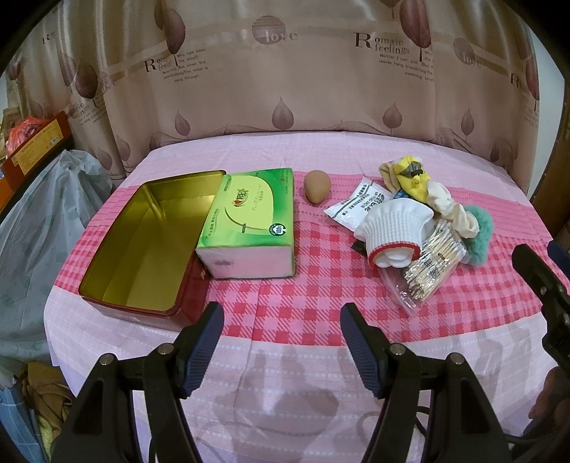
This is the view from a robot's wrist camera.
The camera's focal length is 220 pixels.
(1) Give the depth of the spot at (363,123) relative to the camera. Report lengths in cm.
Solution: Approx. 45.9 cm.
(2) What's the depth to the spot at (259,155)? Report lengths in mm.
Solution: Approx. 434 mm.
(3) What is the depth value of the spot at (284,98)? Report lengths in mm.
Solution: Approx. 431 mm.
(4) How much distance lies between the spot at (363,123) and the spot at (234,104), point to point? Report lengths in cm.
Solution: Approx. 32.3 cm.
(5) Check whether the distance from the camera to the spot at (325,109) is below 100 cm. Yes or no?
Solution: Yes.
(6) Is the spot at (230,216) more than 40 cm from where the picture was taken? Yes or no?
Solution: No.
